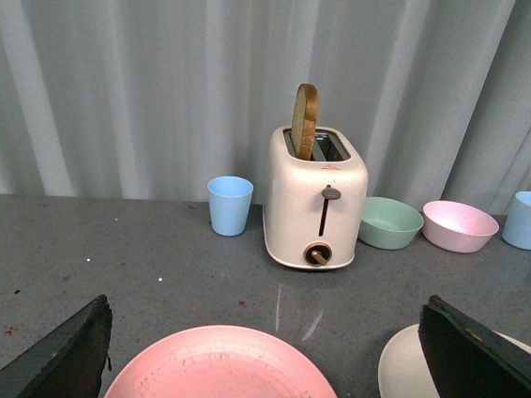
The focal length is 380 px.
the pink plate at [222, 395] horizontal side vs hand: left
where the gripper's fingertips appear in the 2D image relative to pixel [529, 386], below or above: above
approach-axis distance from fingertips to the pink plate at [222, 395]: 17.2 centimetres
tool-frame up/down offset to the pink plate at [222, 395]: 27.2 centimetres down
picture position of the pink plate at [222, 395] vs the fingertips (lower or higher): lower
